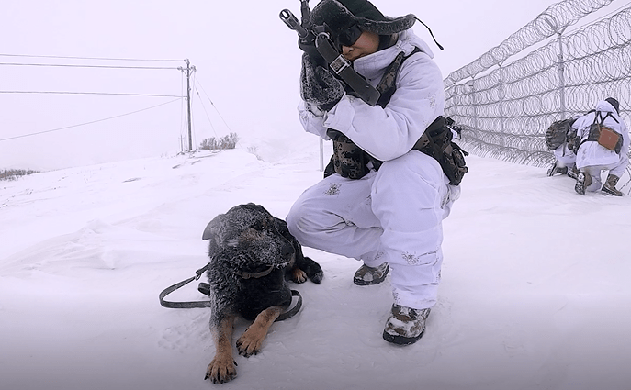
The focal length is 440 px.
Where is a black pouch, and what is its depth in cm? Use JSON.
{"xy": [444, 150], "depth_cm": 148.0}
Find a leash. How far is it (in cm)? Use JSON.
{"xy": [207, 292], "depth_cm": 157.9}
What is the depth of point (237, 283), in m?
1.402
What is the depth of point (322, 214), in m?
1.630
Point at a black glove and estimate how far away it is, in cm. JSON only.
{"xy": [319, 85], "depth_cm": 125.8}
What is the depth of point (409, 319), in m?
1.297
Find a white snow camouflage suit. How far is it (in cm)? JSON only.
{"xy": [388, 192], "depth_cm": 136.7}
